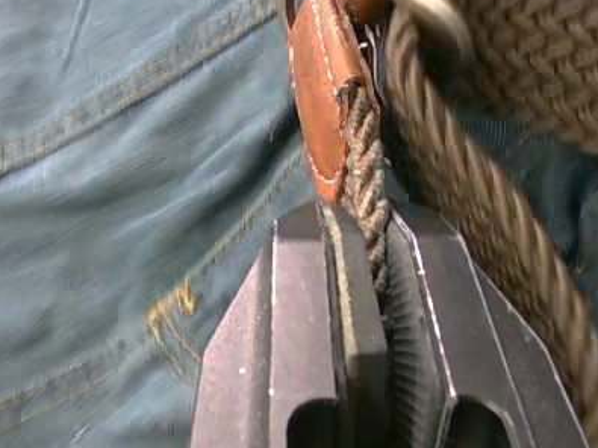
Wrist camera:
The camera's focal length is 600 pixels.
The depth of pixel (441, 329) is 6.3 cm.
The distance from pixel (124, 138) to pixel (527, 147) is 12.9 cm.
Seen from the camera, of pixel (527, 147) and pixel (124, 138) the further one is pixel (124, 138).
Looking at pixel (391, 407) and pixel (208, 80), the camera sits closer to pixel (391, 407).
Looking at pixel (442, 353) and pixel (82, 88), what sits nearer the lens is pixel (442, 353).
